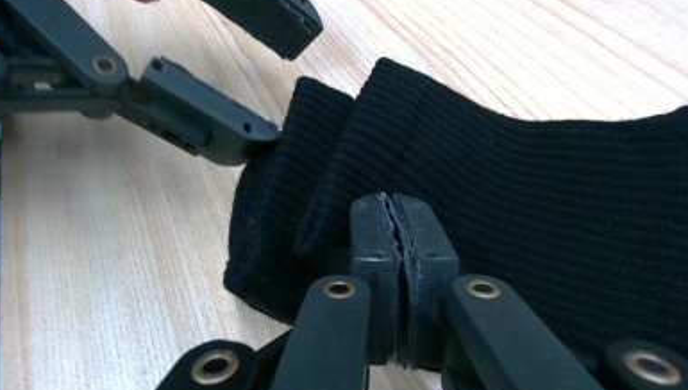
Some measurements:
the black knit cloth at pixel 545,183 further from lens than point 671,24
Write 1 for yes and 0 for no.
0
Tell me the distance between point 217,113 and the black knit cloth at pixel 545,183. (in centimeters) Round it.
roughly 9 cm
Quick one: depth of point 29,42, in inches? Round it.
It's 4 in away.
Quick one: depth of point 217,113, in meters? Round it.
Approximately 0.11 m.
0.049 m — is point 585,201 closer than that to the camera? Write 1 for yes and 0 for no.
0
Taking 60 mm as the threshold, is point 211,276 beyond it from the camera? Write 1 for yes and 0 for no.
1
